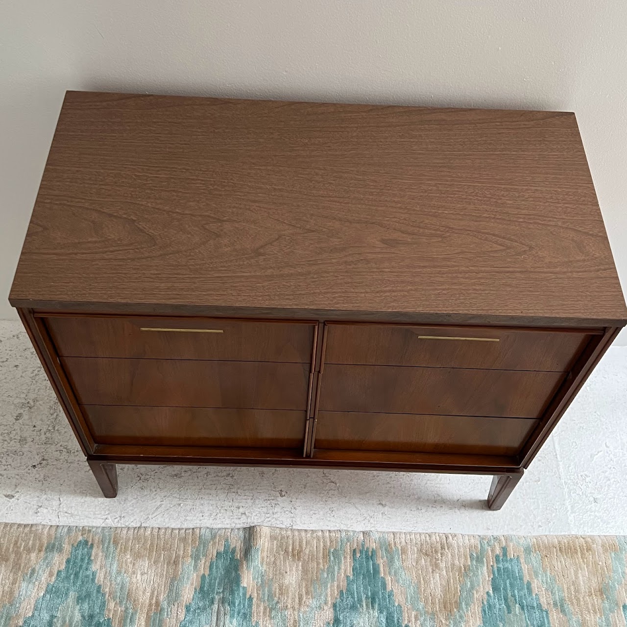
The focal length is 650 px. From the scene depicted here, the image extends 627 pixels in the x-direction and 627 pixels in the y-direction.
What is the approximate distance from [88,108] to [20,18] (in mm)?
159

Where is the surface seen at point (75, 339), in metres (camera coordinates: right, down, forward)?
(-0.33, 0.04, 0.90)

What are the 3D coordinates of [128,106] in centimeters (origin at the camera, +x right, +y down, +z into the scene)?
(-30, -33, 103)

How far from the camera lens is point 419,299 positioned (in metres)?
0.85

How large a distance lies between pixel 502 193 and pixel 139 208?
21.1 inches

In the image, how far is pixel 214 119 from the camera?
1033 millimetres

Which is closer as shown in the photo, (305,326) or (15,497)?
(305,326)

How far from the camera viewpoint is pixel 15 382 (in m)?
1.45

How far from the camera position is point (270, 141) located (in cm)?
101

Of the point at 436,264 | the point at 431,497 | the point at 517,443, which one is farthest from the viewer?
the point at 431,497

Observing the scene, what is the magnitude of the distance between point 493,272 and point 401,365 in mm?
188

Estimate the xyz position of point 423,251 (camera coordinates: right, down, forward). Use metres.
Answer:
(0.15, -0.09, 0.90)

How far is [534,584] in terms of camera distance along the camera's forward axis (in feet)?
4.04

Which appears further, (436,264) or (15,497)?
(15,497)

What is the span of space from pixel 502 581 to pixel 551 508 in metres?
0.19

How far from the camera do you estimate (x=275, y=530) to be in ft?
4.15

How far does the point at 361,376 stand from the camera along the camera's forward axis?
3.21ft

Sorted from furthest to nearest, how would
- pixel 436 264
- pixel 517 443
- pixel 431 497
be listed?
pixel 431 497 → pixel 517 443 → pixel 436 264

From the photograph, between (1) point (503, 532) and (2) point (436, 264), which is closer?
(2) point (436, 264)

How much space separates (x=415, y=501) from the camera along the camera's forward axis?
52.2 inches

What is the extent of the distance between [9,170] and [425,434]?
3.00 ft

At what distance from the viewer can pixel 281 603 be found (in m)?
1.19

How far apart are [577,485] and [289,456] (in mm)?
640
